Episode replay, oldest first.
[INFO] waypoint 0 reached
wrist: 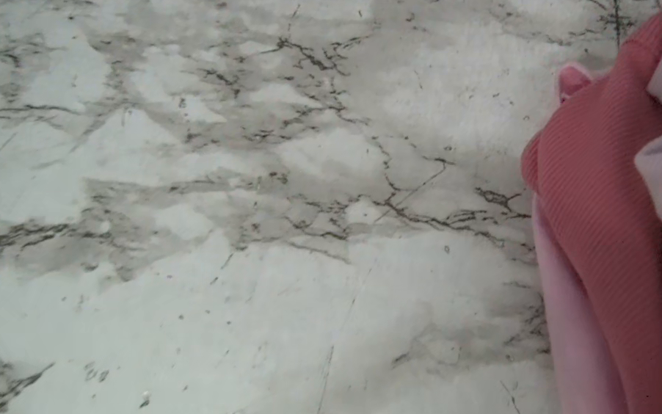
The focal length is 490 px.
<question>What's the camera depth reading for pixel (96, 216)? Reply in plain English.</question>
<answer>The range from the camera to pixel (96, 216) is 9.1 inches.</answer>
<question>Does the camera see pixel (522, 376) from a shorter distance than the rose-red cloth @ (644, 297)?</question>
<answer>no</answer>
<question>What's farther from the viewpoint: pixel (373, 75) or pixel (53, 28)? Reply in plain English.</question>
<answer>Between pixel (373, 75) and pixel (53, 28), the more distant from the lens is pixel (53, 28).</answer>
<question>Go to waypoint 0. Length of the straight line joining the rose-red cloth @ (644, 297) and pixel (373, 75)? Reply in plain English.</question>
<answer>The vector from the rose-red cloth @ (644, 297) to pixel (373, 75) has a length of 5.6 inches.</answer>
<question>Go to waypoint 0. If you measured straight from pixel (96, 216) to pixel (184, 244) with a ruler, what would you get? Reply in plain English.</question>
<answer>The segment joining pixel (96, 216) and pixel (184, 244) has a length of 1.6 inches.</answer>
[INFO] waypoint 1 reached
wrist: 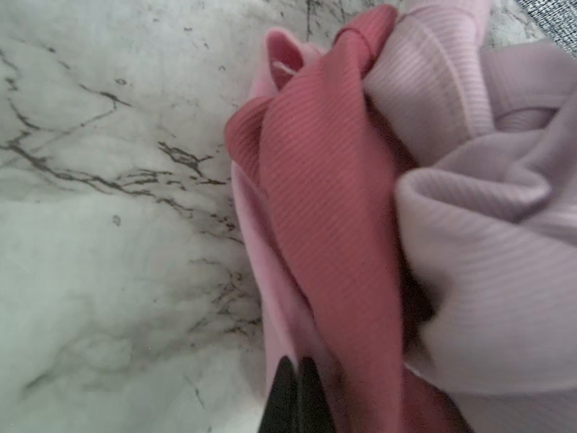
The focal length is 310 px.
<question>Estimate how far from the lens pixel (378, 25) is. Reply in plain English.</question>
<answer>From the viewpoint of this photo, pixel (378, 25) is 3.9 inches away.</answer>
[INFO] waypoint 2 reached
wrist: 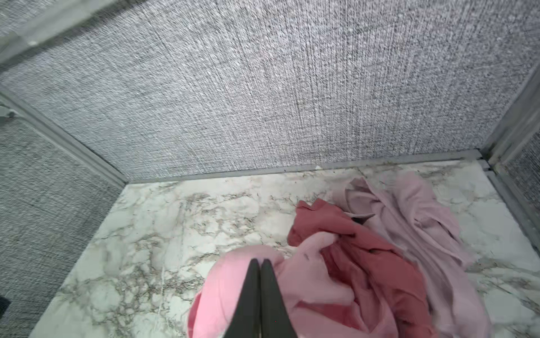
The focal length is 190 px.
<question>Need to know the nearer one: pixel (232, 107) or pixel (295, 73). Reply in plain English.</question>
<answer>Of the two, pixel (232, 107) and pixel (295, 73), the one nearest the camera is pixel (295, 73).</answer>
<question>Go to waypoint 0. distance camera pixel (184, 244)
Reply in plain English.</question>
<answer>The depth of pixel (184, 244) is 8.5 inches.</answer>
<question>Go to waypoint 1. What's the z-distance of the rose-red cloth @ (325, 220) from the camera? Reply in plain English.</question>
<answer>The camera is separated from the rose-red cloth @ (325, 220) by 3.0 inches.</answer>
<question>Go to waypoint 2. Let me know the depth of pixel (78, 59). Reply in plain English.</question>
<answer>Pixel (78, 59) sits 17.0 inches from the camera.</answer>
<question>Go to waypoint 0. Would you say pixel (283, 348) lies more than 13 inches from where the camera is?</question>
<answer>no</answer>
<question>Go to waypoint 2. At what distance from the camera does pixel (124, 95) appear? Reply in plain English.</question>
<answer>The camera is separated from pixel (124, 95) by 19.4 inches.</answer>
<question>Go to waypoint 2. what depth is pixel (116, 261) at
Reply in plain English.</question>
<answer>The camera sees pixel (116, 261) at a depth of 22.1 inches.</answer>
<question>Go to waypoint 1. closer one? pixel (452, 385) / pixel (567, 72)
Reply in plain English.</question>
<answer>The nearer to the camera, of pixel (452, 385) and pixel (567, 72), is pixel (452, 385).</answer>
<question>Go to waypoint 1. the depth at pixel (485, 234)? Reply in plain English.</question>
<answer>From where the picture was taken, pixel (485, 234) is about 2.4 inches away.</answer>
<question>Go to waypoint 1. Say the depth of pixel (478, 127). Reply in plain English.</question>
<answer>The estimated depth of pixel (478, 127) from the camera is 3.2 inches.</answer>
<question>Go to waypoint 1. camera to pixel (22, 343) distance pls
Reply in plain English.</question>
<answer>Along the camera's viewing axis, pixel (22, 343) is 3.3 inches out.</answer>
